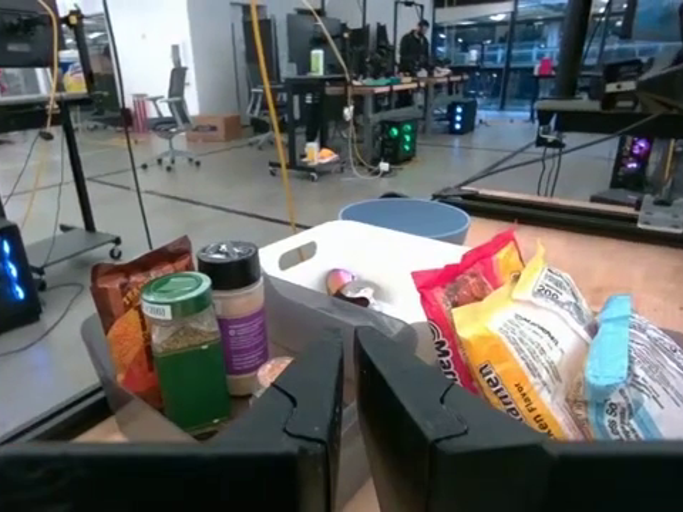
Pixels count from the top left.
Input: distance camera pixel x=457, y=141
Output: 5.553 m
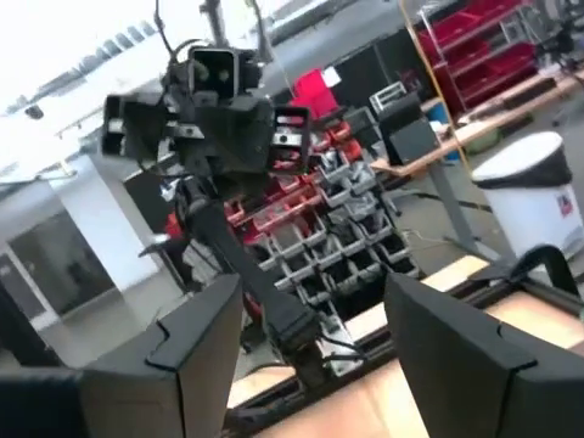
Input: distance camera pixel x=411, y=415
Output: 0.526 m
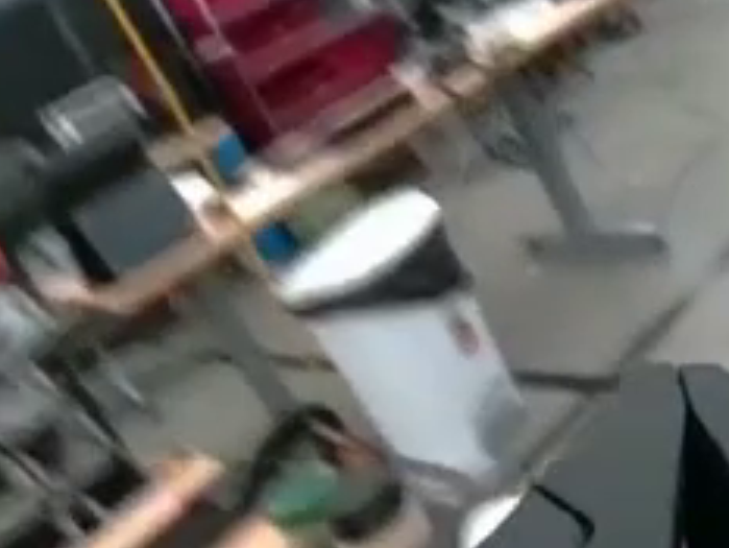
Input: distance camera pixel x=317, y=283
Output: 2.373 m
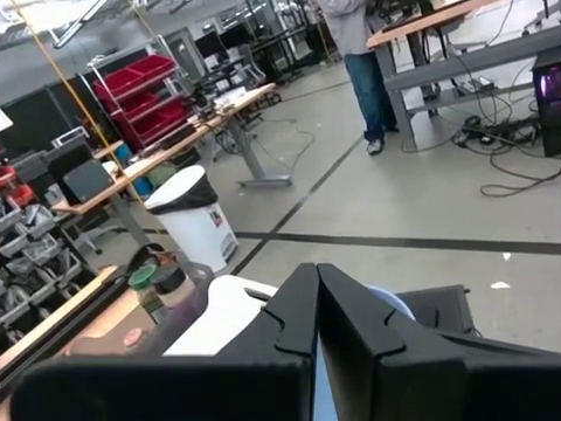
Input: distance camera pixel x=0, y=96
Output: 4.235 m
